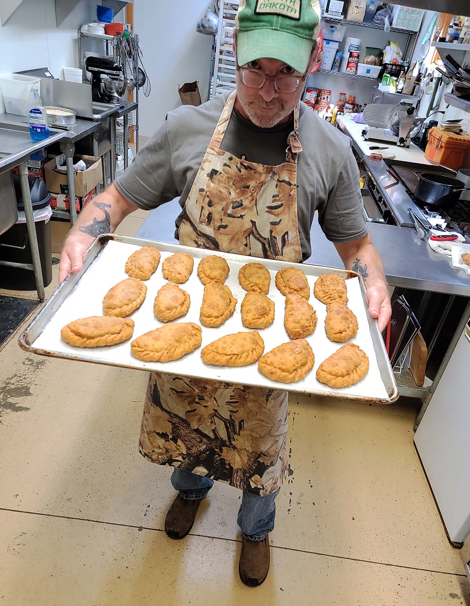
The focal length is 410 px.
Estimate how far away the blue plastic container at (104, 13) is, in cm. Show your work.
Opposite edges: (105, 6), (105, 23)
Physical span: about 20.3 cm
Span in pixels = 23 - 6 = 17 px
Distance from the camera = focal length * physical span / span in pixels = 410 * 20.3 / 17 = 489.6 cm
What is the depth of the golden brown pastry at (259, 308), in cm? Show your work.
Opposite edges: (257, 292), (257, 329)
Physical span: about 11.2 cm
Span in pixels = 329 - 292 = 37 px
Distance from the camera = focal length * physical span / span in pixels = 410 * 11.2 / 37 = 124.1 cm
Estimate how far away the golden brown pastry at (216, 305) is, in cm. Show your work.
Opposite edges: (216, 282), (216, 327)
Physical span: about 13.4 cm
Span in pixels = 327 - 282 = 45 px
Distance from the camera = focal length * physical span / span in pixels = 410 * 13.4 / 45 = 122.1 cm
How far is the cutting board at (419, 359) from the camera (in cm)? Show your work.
Opposite edges: (421, 335), (415, 384)
Physical span: about 26.4 cm
Span in pixels = sqrt((421 - 415)^2 + (384 - 335)^2) = 49 px
Distance from the camera = focal length * physical span / span in pixels = 410 * 26.4 / 49 = 220.9 cm
